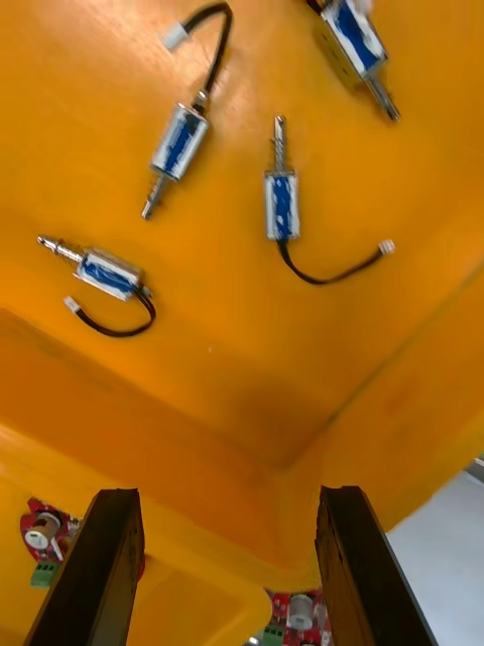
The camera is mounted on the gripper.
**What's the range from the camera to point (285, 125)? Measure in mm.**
about 181mm

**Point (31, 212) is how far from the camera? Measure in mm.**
about 198mm

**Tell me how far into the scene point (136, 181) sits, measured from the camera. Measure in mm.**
about 191mm

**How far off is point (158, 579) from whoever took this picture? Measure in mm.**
about 294mm

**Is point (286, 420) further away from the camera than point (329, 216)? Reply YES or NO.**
YES

